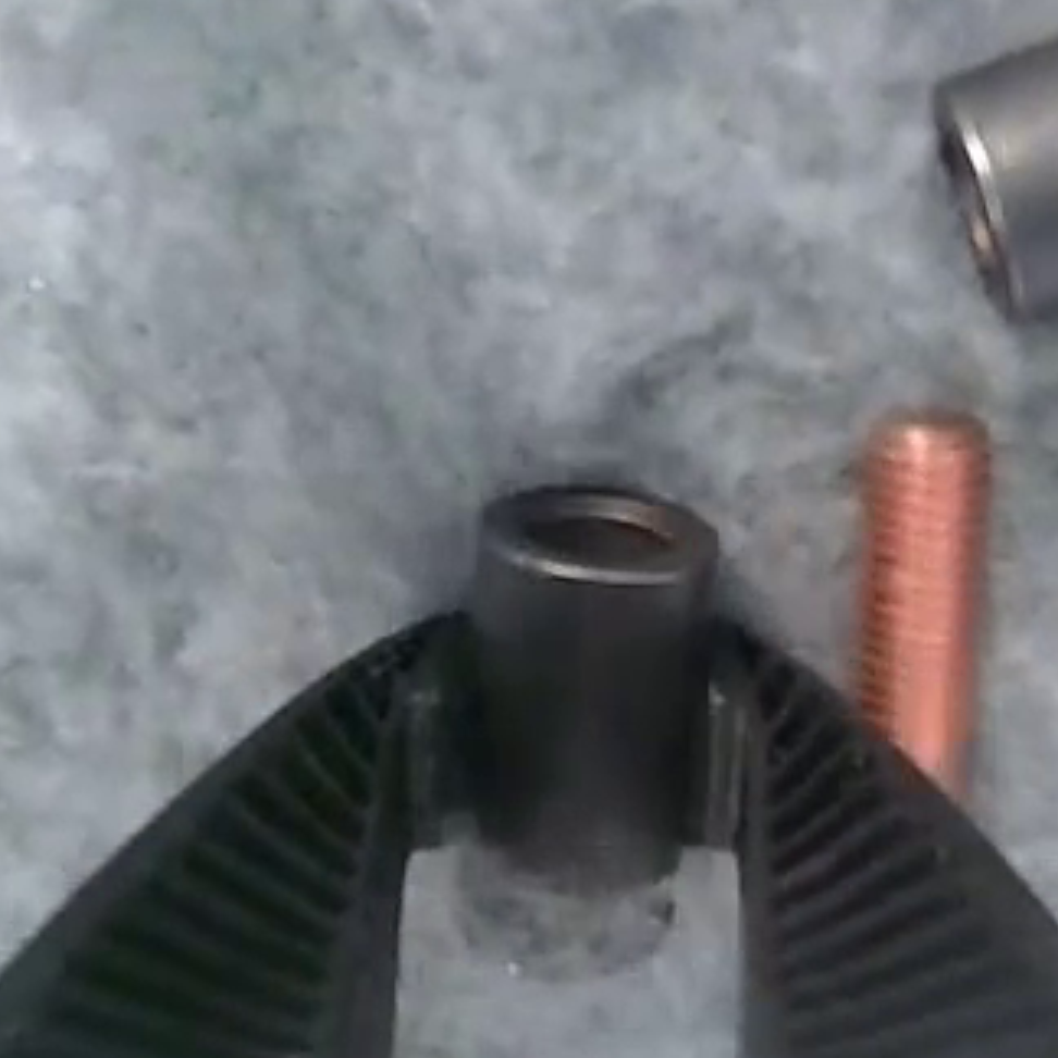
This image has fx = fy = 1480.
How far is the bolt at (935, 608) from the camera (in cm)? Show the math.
Real size: about 1.0 cm
Edge pixels: (858, 607), (985, 609)
Size in the image = sqrt((985 - 858)^2 + (609 - 607)^2) = 127 px
Distance = focal length * real size / size in the image = 1480 * 1.0 / 127 = 11.7 cm
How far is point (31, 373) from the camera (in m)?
0.123
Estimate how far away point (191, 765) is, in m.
0.135
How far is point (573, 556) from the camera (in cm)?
10.8
